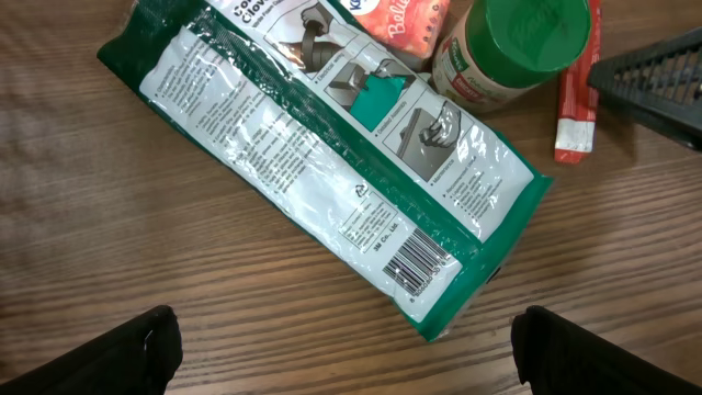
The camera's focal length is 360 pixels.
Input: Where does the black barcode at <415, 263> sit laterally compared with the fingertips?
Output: right: 1.6 in
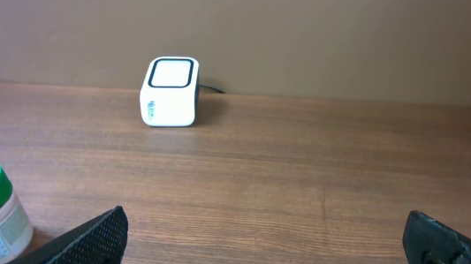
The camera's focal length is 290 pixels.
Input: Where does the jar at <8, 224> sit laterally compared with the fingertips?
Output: left: 8.5 in
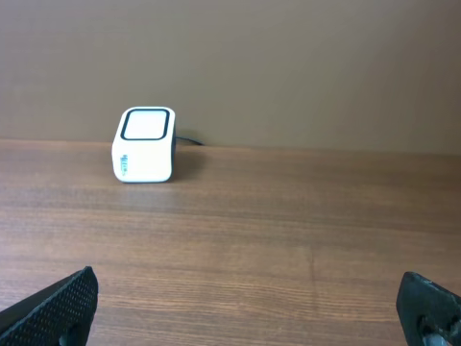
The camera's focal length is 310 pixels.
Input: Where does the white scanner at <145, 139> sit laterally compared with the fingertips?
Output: left: 6.4 in
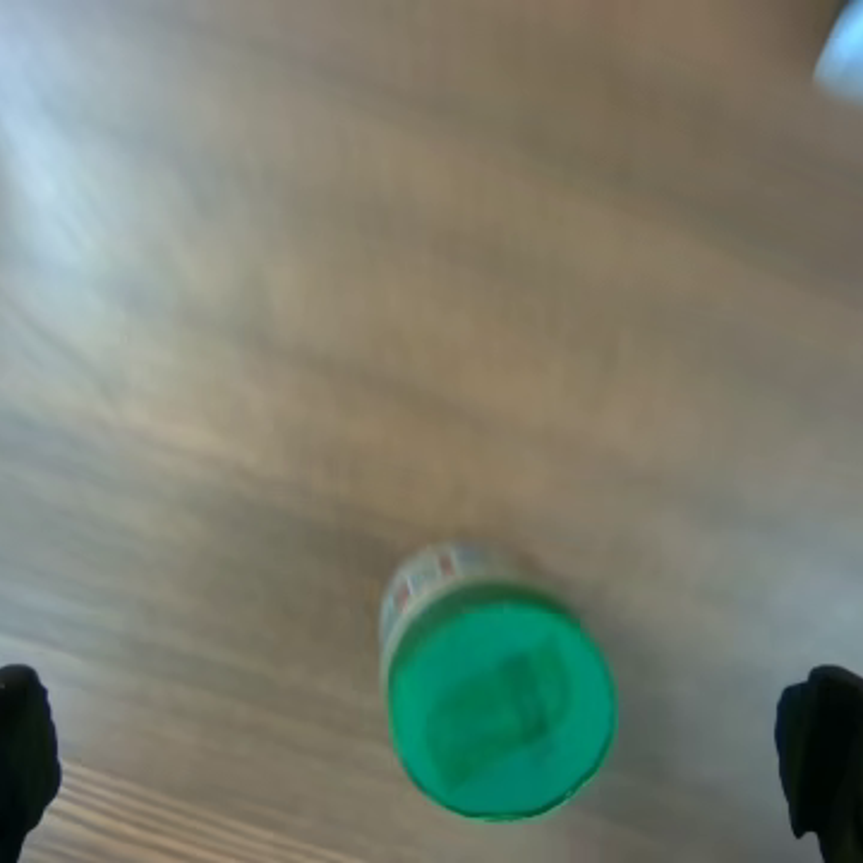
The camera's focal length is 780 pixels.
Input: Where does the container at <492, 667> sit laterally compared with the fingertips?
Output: right: 0.7 in
